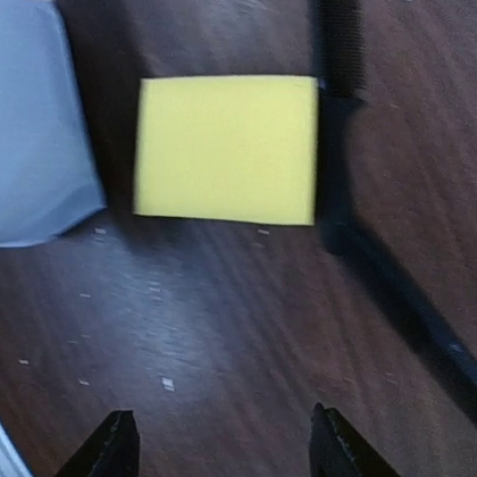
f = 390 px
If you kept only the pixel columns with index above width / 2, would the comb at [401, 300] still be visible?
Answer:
yes
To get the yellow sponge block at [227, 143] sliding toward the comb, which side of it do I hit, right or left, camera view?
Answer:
left
